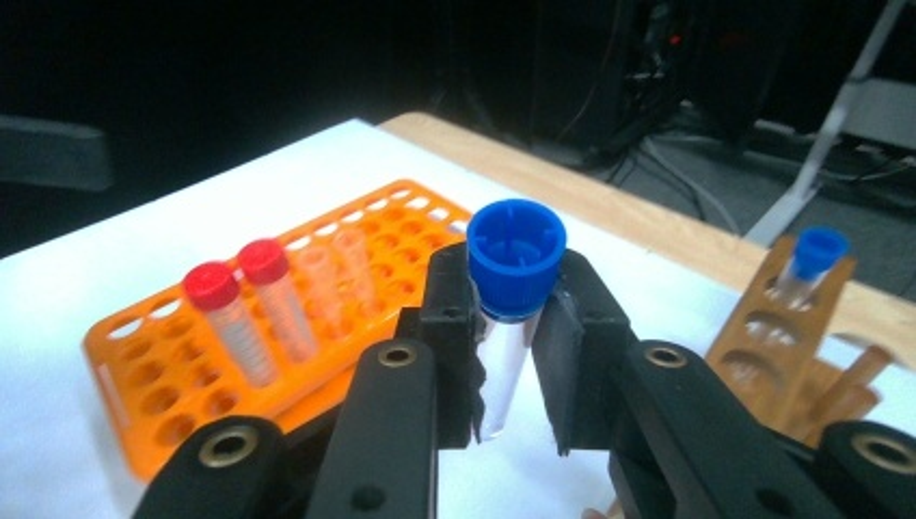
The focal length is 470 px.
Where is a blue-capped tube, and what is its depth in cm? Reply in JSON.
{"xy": [517, 232], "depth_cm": 7.3}
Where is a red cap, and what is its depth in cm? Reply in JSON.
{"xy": [210, 286], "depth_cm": 18.9}
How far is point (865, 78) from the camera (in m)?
1.22
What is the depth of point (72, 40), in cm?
74.2
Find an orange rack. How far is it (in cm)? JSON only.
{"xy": [169, 381], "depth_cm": 24.0}
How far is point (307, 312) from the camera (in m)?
0.28
